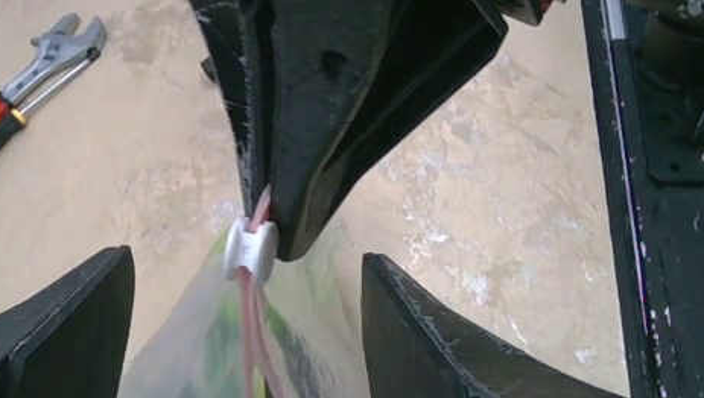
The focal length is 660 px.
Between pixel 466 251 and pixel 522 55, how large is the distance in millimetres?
177

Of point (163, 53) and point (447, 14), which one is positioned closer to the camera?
point (447, 14)

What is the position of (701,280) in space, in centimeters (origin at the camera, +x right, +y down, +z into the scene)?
(21.5, 4.9, 43.5)

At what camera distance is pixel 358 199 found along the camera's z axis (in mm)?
506

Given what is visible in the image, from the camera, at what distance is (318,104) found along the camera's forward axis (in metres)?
0.12

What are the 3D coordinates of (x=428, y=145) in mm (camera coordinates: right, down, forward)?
(57, -43, 519)

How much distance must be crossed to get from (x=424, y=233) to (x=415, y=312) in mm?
376

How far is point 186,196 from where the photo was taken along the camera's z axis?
0.54 meters

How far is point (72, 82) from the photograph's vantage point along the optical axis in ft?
2.04

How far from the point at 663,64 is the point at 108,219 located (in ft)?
1.45

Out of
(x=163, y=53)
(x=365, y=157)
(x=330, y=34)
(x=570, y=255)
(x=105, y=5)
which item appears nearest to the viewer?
(x=330, y=34)

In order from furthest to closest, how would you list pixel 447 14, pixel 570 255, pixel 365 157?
pixel 570 255 > pixel 365 157 > pixel 447 14

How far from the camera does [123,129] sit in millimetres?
581

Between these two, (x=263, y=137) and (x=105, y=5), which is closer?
(x=263, y=137)

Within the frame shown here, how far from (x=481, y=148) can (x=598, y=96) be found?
95 mm

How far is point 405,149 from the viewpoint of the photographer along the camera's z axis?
0.52 metres

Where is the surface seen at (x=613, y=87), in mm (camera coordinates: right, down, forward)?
(194, -85, 512)

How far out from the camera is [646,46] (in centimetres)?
48.2

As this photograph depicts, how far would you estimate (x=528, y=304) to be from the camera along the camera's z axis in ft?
1.48

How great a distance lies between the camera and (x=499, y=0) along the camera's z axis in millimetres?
135

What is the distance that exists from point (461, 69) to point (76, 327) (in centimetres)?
10.4

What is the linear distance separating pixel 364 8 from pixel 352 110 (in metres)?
0.03

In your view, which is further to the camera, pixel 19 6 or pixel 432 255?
pixel 19 6
